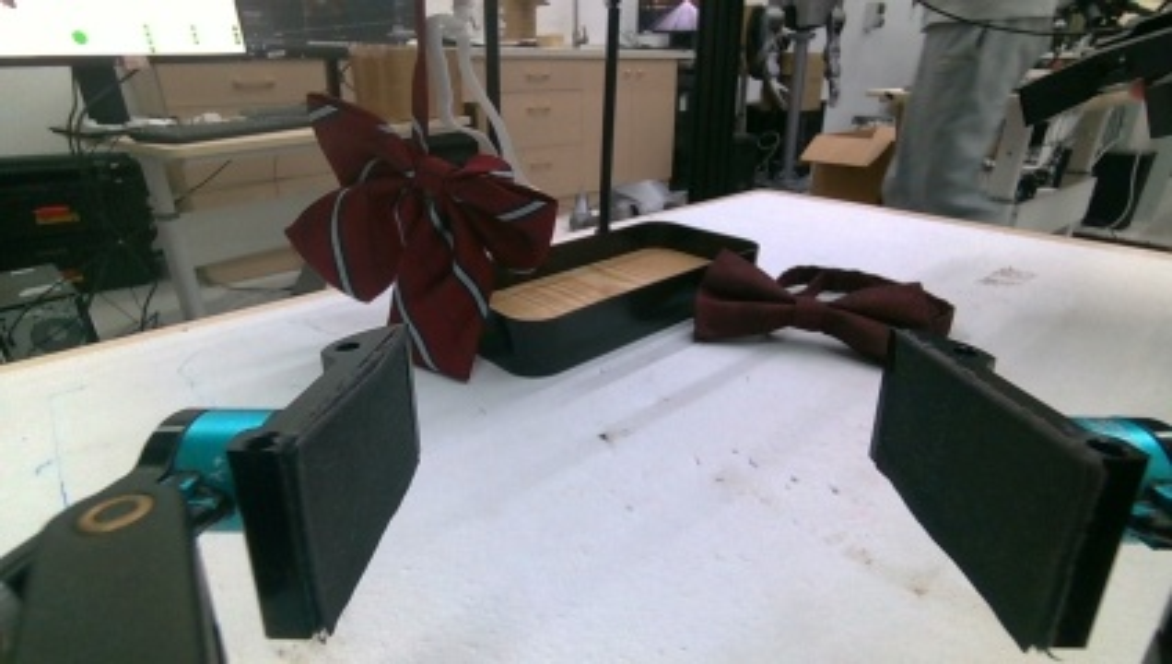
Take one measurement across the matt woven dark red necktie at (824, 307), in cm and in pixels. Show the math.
Physical size ≈ 13.8 cm
Edge pixels: (697, 293), (950, 322)
Apparent size = √((950 - 697)² + (322 - 293)²) = 255 px
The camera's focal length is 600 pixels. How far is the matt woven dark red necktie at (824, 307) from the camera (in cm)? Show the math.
Depth = focal length × physical size / apparent size = 600 × 13.8 / 255 = 32.5 cm
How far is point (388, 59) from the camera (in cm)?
148.6
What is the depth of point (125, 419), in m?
0.26
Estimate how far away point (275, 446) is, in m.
0.06
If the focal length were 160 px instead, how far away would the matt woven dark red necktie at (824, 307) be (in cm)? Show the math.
Depth = focal length × physical size / apparent size = 160 × 13.8 / 255 = 8.7 cm
